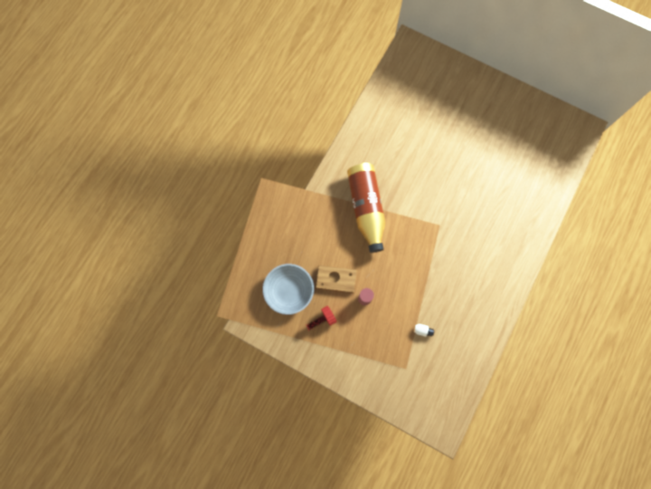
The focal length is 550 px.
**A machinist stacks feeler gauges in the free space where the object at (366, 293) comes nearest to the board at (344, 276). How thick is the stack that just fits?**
Approx. 0.4 inches.

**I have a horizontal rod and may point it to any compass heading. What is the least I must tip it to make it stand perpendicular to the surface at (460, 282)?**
Approx. 90°.

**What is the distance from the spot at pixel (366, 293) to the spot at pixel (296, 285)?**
Approx. 5.9 inches.

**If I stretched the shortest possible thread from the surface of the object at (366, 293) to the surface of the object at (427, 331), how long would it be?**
Approx. 3.9 inches.

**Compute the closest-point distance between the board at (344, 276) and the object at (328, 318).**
Approx. 1.3 inches.

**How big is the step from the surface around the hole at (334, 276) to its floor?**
Approx. 0.5 inches.

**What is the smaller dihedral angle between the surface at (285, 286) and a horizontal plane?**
Approx. 0°.

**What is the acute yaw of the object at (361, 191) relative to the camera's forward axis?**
Approx. 11°.

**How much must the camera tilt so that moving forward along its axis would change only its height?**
Approx. 14°.

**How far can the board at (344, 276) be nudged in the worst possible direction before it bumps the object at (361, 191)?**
Approx. 1.7 inches.

